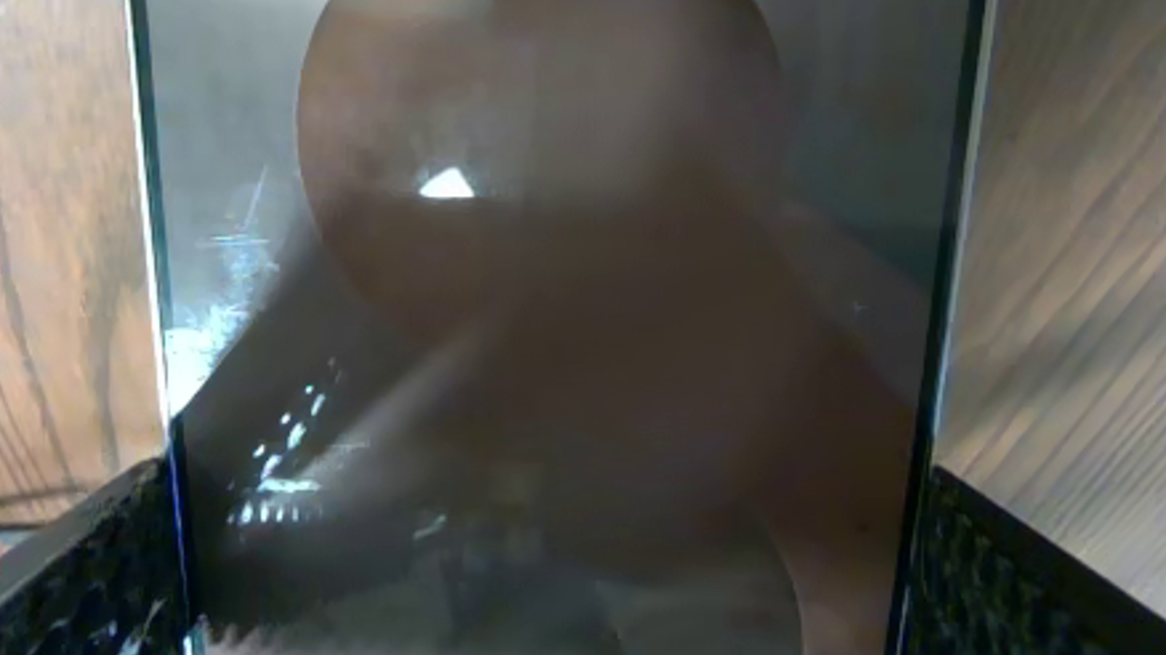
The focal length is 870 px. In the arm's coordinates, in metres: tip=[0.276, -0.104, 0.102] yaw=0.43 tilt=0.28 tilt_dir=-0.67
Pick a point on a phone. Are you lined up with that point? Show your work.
Phone: at (544, 49)
Going straight down, the gripper lands at: (554, 514)
Gap right in the picture ≈ 0.002 m
Gap up in the picture ≈ 0.047 m
Picture right, in the arm's axes = (cos(yaw), sin(yaw)) = (cos(0.43), sin(0.43)) = (0.909, 0.417)
Picture up, in the arm's axes = (-sin(yaw), cos(yaw)) = (-0.417, 0.909)
Move = gap right × picture right + gap up × picture up = 0.002 × (0.909, 0.417) + 0.047 × (-0.417, 0.909) = (-0.018, 0.044) m
Target = tip + move = (0.276, -0.104) + (-0.018, 0.044) = (0.258, -0.060) m
Distance to move = √((-0.018)² + 0.044²) = 0.048 m
Lined up (within 0.02 m)? 0.048 ≥ 0.02, so no
